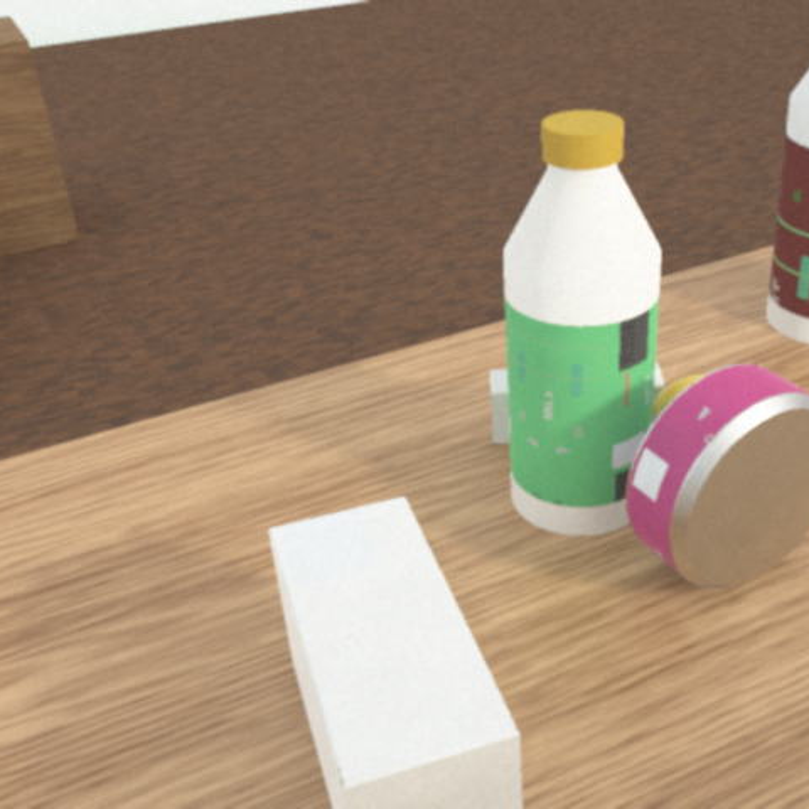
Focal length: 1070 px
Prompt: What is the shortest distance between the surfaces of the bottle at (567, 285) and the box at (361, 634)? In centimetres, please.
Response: 7.9

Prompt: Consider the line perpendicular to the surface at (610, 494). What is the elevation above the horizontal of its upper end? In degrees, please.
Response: 0

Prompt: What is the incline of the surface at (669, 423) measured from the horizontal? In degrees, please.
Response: 43

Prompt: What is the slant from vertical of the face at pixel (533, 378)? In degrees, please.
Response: 0

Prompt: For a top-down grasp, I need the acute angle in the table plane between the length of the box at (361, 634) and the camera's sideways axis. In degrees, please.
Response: 74

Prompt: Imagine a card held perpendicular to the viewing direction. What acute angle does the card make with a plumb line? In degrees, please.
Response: 31

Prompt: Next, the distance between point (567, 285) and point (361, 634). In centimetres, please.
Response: 15.2

